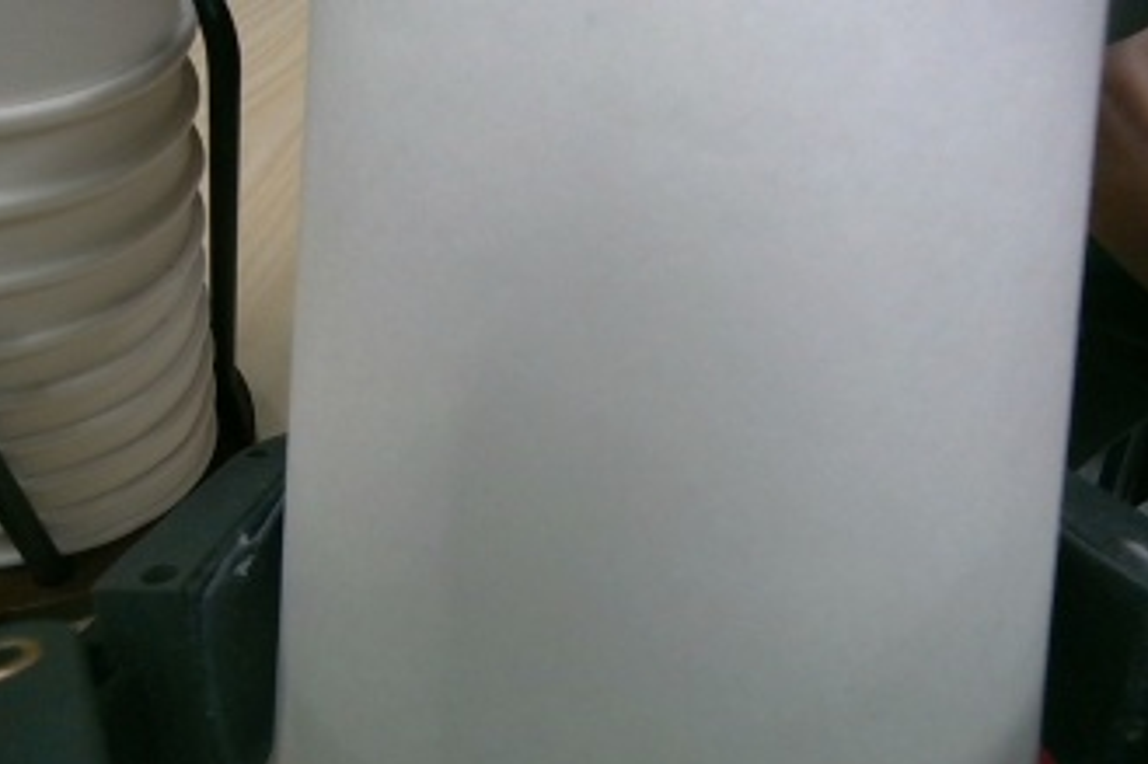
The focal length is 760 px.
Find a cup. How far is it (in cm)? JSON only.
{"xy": [689, 420], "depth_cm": 5.3}
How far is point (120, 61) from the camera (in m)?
0.12
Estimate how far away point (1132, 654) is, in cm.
6.3
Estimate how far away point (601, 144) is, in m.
0.05
